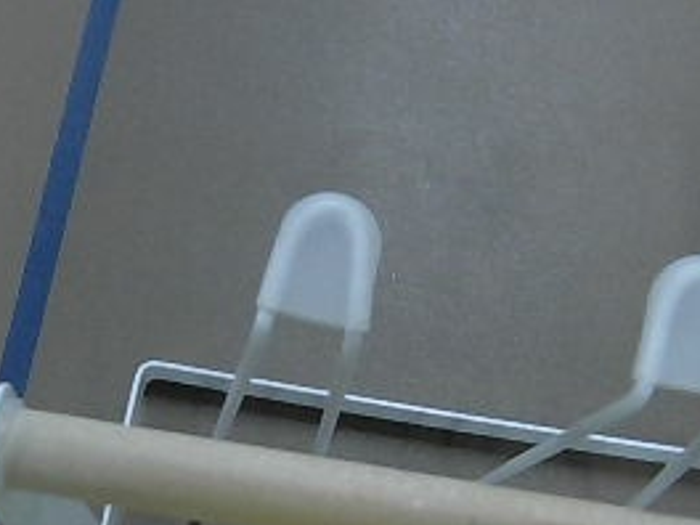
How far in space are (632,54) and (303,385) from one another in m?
0.162

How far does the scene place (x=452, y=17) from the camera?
1.422ft

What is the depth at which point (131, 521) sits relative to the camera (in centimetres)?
35.7

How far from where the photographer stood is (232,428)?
37.1 cm

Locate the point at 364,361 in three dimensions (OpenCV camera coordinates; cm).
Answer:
(0.4, 3.1, 38.3)

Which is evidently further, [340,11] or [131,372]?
[340,11]

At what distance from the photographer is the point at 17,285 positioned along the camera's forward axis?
1.263 feet

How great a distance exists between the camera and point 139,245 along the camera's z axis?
0.393m

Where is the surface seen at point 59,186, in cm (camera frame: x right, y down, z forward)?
(-9.5, -2.5, 39.9)

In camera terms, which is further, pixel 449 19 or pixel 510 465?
pixel 449 19

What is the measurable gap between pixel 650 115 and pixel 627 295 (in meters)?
0.065

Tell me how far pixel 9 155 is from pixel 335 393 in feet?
0.445

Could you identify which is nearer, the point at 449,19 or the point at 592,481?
the point at 592,481

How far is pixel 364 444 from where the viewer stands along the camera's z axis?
372mm

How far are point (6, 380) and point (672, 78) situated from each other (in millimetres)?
241

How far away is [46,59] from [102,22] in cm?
2.3

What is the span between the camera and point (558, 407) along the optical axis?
0.382 m

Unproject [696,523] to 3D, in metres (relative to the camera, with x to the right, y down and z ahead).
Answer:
(0.054, 0.041, 0.196)

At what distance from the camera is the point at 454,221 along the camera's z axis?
40.4 cm

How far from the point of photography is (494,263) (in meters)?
0.399

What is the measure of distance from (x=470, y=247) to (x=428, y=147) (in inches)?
1.49
